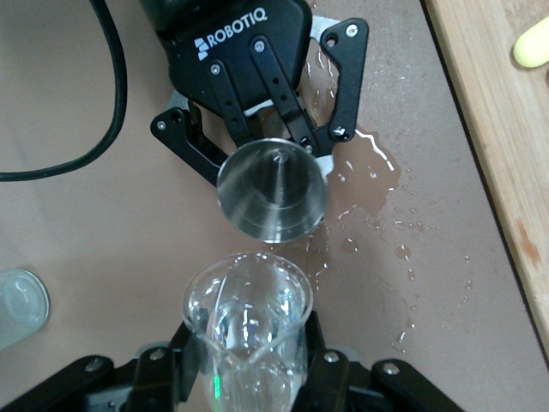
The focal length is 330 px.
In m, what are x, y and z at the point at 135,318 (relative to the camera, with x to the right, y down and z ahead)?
(-0.135, 0.107, 0.316)

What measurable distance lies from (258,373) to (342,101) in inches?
5.02

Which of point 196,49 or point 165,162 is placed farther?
point 165,162

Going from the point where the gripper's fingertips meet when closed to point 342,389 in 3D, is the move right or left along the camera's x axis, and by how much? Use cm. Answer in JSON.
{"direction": "right", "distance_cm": 3.0}

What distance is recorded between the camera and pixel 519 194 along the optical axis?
8.43 inches

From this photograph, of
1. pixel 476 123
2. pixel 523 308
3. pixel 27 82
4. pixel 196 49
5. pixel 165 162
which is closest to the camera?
pixel 196 49

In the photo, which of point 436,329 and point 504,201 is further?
point 436,329

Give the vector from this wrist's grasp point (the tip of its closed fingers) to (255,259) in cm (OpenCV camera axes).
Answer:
(-0.2, -2.9, 3.4)

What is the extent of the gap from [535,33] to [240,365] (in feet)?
0.802

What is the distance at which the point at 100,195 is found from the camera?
30.8cm

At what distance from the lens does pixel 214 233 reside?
286mm

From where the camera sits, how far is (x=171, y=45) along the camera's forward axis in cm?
15.1

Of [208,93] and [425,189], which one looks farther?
[425,189]

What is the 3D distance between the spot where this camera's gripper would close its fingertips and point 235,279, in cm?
2.7

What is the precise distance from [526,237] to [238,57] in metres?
0.212

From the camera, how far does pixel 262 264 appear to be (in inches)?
7.59

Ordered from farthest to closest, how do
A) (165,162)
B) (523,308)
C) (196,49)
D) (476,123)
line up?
(165,162)
(523,308)
(476,123)
(196,49)

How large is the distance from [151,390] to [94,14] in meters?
0.318

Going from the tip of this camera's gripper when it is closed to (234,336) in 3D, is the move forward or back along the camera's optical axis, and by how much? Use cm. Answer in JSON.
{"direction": "back", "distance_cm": 1.8}

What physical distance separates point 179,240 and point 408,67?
0.230 meters

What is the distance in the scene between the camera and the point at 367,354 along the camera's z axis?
0.881 ft

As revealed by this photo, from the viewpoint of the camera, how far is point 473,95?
213 mm

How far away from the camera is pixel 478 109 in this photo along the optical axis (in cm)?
21.3

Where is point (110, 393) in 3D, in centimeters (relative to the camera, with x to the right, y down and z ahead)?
(-5.2, 5.8, 10.3)

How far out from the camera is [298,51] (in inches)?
5.90

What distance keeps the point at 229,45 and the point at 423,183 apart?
169 mm

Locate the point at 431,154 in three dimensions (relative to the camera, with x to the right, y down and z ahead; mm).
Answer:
(112, -38, 239)
